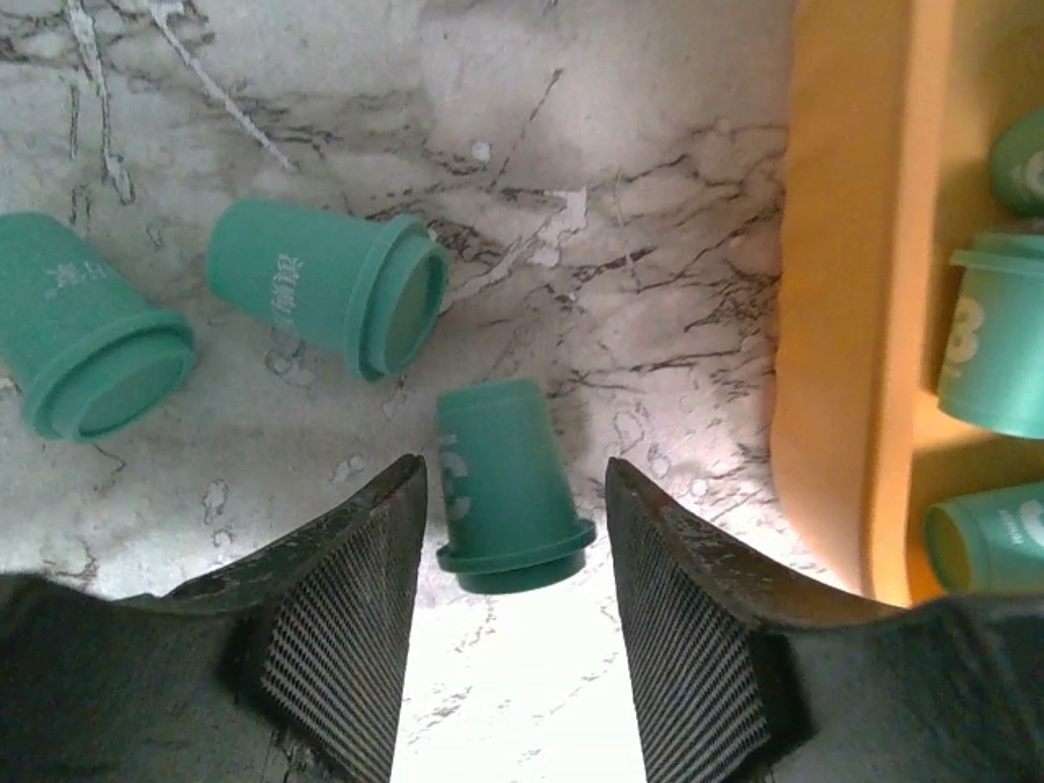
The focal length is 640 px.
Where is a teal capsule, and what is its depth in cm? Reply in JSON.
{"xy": [496, 506], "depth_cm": 13.3}
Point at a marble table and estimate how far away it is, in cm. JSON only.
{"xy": [651, 245], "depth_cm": 15.7}
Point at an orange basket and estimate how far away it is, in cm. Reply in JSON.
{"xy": [834, 327], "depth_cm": 11.7}
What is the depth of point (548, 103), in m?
0.15
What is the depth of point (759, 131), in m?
0.15
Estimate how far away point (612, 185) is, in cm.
15.5
